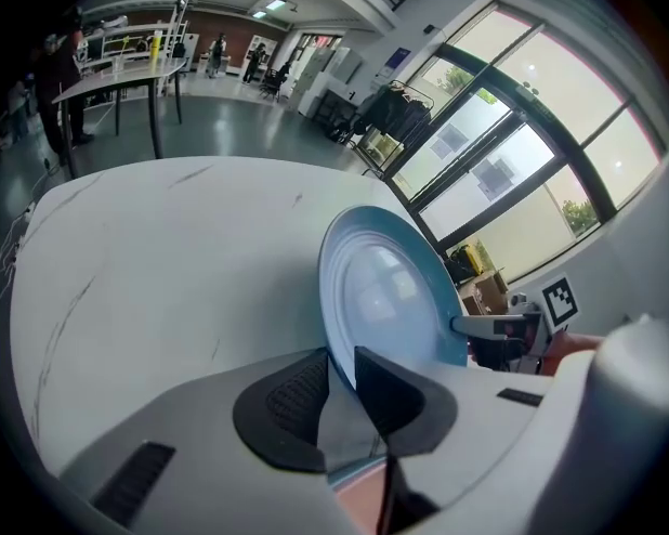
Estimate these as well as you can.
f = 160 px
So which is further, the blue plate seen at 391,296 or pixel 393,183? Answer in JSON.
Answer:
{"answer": "pixel 393,183"}
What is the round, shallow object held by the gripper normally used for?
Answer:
Serving food
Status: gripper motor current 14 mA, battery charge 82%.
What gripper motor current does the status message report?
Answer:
The reported gripper motor current is 14 mA.
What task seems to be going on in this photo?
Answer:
Grippers are handling a plate over a white table.
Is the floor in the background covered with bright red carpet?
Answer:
No, the floor in the background is a smooth grey-green.
